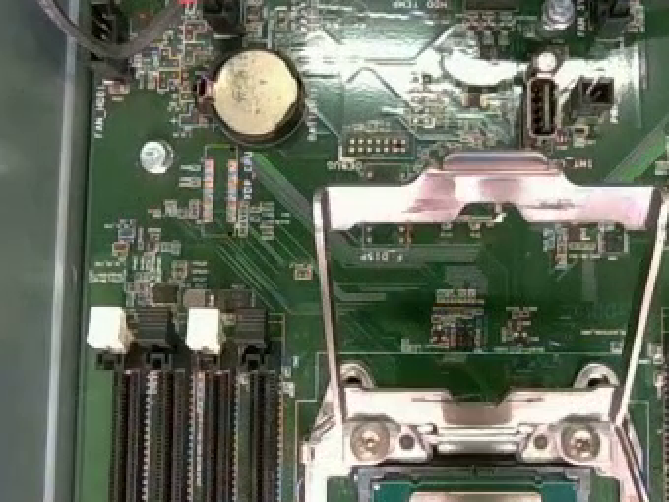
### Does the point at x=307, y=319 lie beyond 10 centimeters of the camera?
yes

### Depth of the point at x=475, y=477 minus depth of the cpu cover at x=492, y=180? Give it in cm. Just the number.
3.9

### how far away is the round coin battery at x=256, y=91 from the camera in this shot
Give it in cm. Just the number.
18.1

